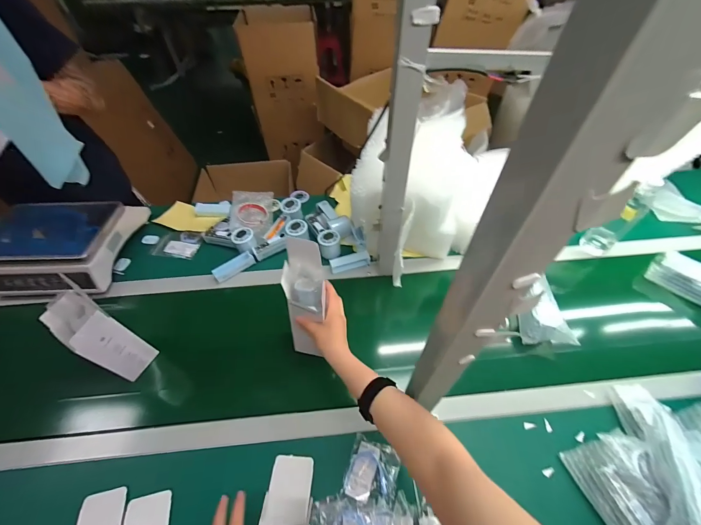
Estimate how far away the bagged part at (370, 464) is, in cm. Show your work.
Edge pixels: (383, 443), (364, 502)
True size ≈ 10.5 cm
Size in pixels = √((383 − 364)² + (502 − 443)²) = 62 px
Focal length ≈ 300 px
Distance = focal length × true size ÷ size in pixels = 300 × 10.5 ÷ 62 = 50.8 cm
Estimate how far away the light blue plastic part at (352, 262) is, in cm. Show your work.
Edge pixels: (330, 266), (370, 256)
True size ≈ 10.6 cm
Size in pixels = √((370 − 330)² + (266 − 256)²) = 41 px
Distance = focal length × true size ÷ size in pixels = 300 × 10.6 ÷ 41 = 77.6 cm
